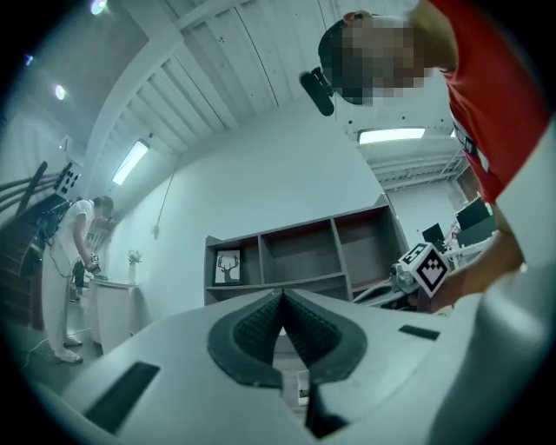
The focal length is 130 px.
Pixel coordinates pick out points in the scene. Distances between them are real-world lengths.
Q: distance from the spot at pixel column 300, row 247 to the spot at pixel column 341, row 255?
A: Close to 0.22 m.
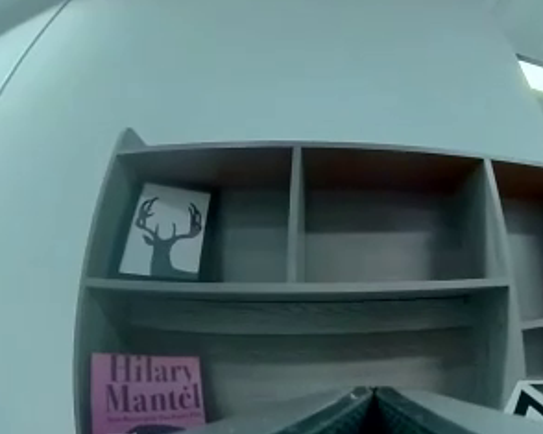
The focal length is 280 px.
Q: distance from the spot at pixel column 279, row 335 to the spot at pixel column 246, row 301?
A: Close to 0.08 m.
